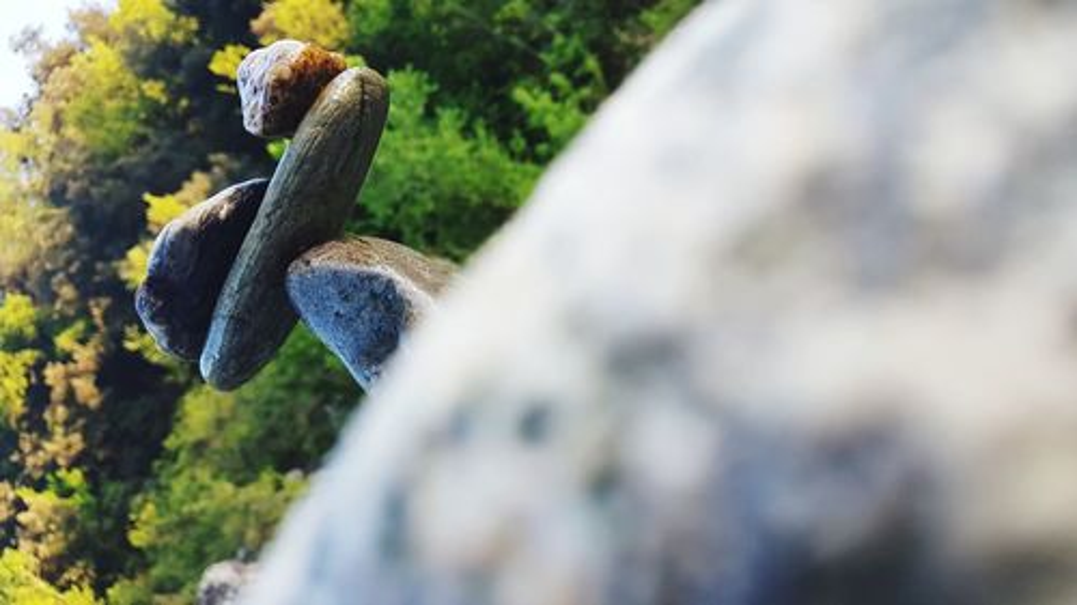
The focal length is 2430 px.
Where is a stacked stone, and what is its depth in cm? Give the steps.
Pixel: (283, 222)
Opposite edges: (235, 386), (343, 59)
Apparent span = sqrt((343 - 235)^2 + (386 - 59)^2) = 344 px
True span: about 23.9 cm
Depth = focal length * true span / apparent span = 2430 * 23.9 / 344 = 168.8 cm
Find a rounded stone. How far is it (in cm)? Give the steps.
Pixel: (194, 268)
Opposite edges: (158, 345), (246, 181)
Apparent span = sqrt((246 - 158)^2 + (345 - 181)^2) = 186 px
True span: about 13.0 cm
Depth = focal length * true span / apparent span = 2430 * 13.0 / 186 = 169.8 cm
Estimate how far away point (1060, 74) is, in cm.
76.0
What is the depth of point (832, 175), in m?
0.765
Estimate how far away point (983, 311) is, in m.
0.753
